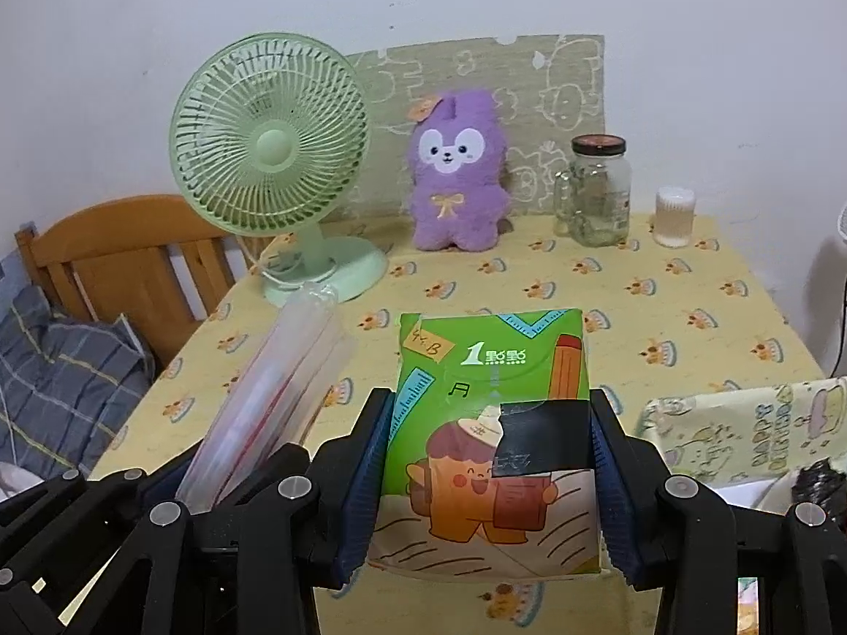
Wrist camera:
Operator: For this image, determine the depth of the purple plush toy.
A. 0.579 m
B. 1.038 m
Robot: A. 0.579 m
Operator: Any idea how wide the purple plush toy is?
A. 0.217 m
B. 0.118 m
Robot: B. 0.118 m
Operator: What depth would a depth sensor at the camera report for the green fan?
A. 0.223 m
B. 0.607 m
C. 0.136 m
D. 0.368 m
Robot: D. 0.368 m
